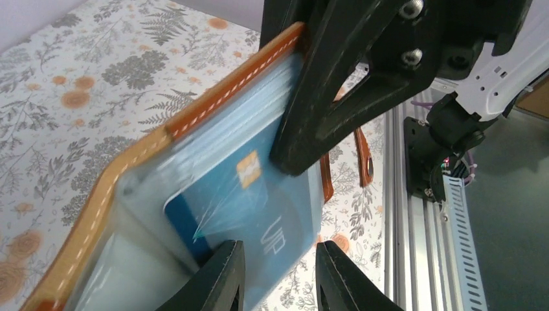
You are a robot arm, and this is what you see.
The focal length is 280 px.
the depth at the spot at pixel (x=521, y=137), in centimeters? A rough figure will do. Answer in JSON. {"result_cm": 67}
